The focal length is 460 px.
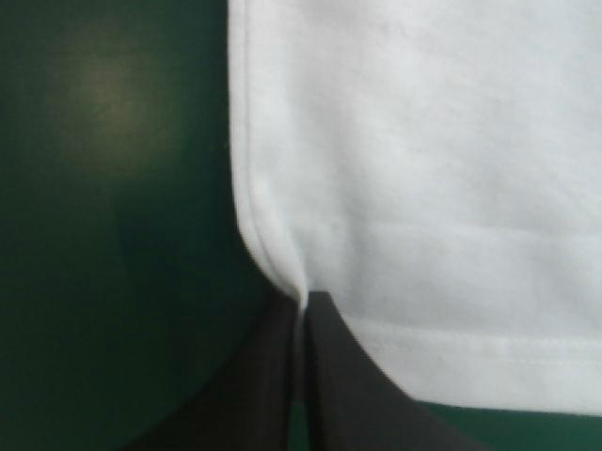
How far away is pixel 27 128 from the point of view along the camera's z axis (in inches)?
3.95

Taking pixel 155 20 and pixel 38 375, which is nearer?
pixel 155 20

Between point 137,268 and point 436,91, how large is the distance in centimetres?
8.2

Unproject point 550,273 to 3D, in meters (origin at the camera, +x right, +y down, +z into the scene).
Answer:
(0.063, 0.018, 0.116)

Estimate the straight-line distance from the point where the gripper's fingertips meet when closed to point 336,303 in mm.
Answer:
10

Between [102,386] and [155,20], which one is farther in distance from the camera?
[102,386]

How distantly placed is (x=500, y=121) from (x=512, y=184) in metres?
0.015

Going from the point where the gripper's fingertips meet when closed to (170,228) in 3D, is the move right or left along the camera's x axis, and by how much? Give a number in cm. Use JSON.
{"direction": "left", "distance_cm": 3.1}

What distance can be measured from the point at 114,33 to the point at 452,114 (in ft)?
0.244

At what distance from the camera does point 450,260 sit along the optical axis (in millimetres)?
115

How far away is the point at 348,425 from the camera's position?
64 mm

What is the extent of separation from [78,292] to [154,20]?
0.223ft

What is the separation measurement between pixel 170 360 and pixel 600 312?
11.0cm

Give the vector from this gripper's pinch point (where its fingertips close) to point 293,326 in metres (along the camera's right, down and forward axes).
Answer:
(-0.003, -0.004, -0.019)

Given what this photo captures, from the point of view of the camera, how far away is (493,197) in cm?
11.2

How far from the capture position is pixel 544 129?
0.107 meters

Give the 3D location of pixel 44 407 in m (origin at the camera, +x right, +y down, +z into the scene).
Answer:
(-0.069, 0.056, 0.128)

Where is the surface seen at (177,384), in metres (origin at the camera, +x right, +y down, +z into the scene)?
(-0.032, 0.049, 0.125)

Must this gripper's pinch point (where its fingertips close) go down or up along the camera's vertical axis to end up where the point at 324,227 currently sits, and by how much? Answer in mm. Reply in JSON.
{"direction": "up", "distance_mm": 25}

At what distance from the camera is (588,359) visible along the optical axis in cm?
12.2

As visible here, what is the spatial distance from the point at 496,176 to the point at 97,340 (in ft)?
0.350

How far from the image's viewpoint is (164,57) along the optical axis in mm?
93

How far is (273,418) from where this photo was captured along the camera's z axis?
0.220 ft

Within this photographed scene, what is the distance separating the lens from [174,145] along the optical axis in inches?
3.95
